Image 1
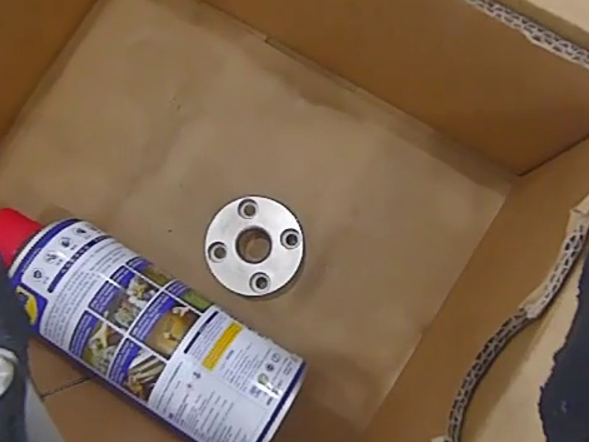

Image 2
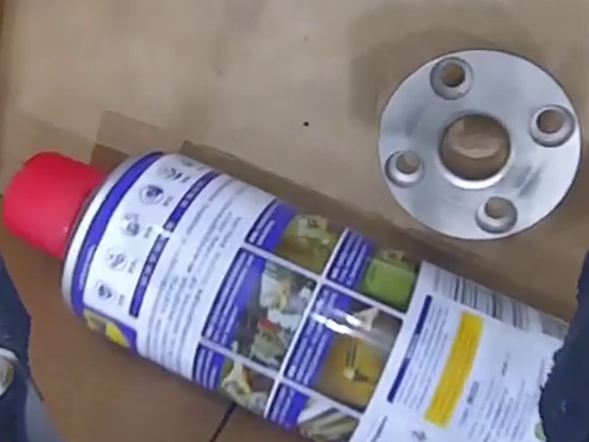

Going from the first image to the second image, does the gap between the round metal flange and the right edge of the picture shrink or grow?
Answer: shrink
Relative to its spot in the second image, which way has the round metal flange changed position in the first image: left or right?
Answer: left
